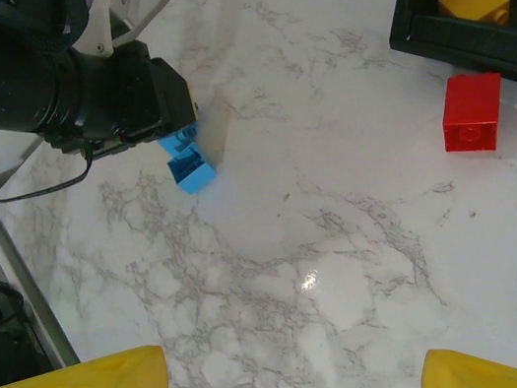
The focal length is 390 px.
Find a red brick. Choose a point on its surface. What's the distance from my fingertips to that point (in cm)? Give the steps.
Where the fingertips would meet: pixel (294, 368), depth ≈ 9.3 cm
Red brick: pixel (472, 111), depth ≈ 23.9 cm
Forward = object depth − fingertip depth = 23.9 − 9.3 = 14.6 cm
Right of the fingertips ≈ 11.1 cm
Down from the fingertips ≈ -10.3 cm
Distance = √(forward² + right² + down²) = √(14.6² + 11.1² + (-10.3)²) = 21.0 cm
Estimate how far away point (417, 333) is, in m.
0.228
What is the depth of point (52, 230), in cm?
41.0
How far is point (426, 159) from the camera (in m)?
0.273
